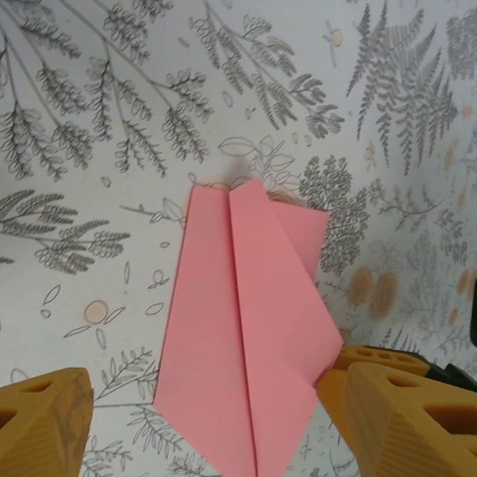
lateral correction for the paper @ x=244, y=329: right
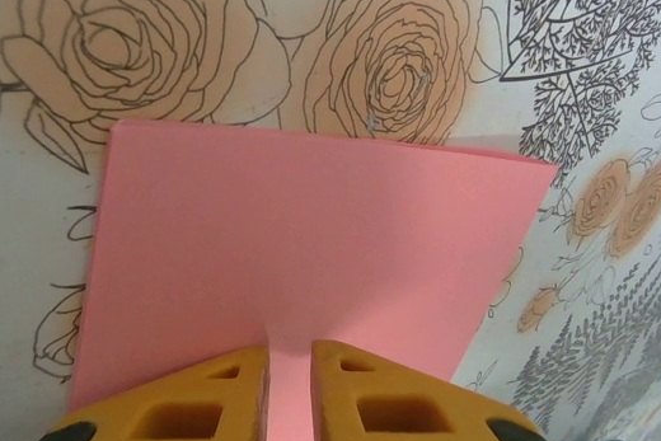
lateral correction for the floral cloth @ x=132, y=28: left
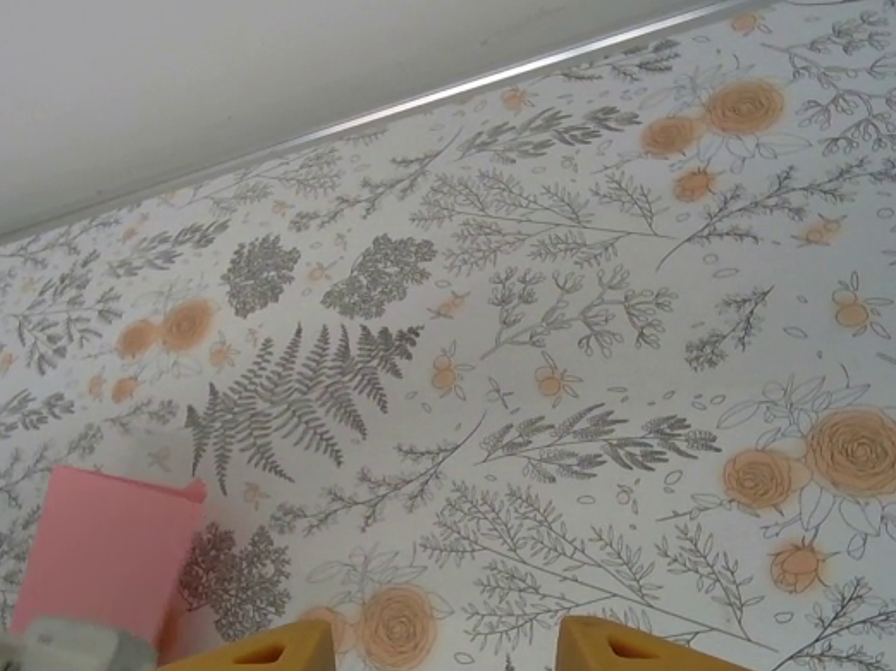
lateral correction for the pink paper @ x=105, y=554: left
